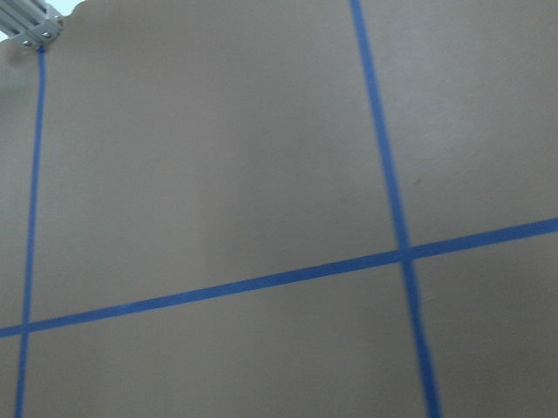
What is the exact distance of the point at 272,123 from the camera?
0.41 meters

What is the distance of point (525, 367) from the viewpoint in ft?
0.98

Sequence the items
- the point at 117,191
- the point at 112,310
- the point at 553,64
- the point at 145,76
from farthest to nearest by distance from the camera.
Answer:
the point at 145,76
the point at 117,191
the point at 112,310
the point at 553,64

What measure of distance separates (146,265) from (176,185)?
0.09 meters

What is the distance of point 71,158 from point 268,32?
0.27 meters

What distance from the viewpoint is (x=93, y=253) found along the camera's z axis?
0.43 meters

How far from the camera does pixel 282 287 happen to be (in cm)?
36.3

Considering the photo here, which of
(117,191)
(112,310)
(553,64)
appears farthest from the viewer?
(117,191)

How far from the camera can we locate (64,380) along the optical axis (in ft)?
1.31

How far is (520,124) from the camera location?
1.119 feet

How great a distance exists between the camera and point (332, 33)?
0.41 m

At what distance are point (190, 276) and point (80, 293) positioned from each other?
127 millimetres

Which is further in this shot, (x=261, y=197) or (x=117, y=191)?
(x=117, y=191)

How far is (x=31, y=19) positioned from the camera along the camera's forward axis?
1.649 feet

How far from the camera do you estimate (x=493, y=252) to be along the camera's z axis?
32.3 cm

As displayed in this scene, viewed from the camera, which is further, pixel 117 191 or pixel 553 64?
pixel 117 191

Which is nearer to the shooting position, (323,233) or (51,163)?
(323,233)

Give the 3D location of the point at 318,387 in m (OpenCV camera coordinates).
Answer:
(0.033, 0.149, 0.334)

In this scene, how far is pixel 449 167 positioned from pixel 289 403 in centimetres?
24.3

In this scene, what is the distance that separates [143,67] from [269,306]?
0.32m

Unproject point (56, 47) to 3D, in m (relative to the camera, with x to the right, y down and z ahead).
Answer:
(-0.291, -0.210, 0.524)

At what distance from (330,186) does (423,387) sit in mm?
183

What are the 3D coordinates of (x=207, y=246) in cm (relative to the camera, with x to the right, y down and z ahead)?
(-7.1, 3.9, 39.4)
